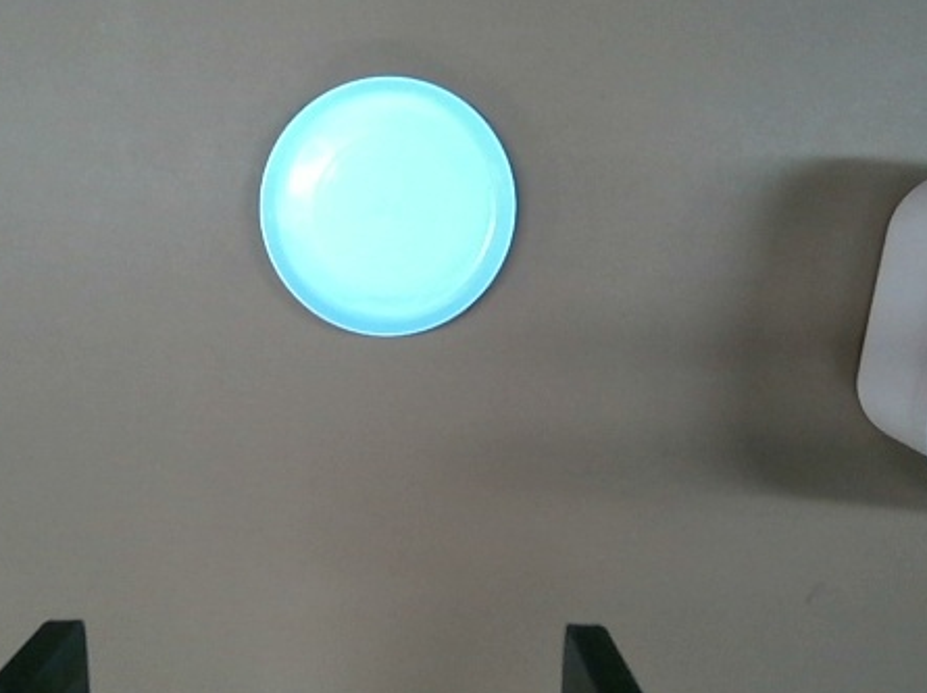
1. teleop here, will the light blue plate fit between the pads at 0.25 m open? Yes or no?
Yes.
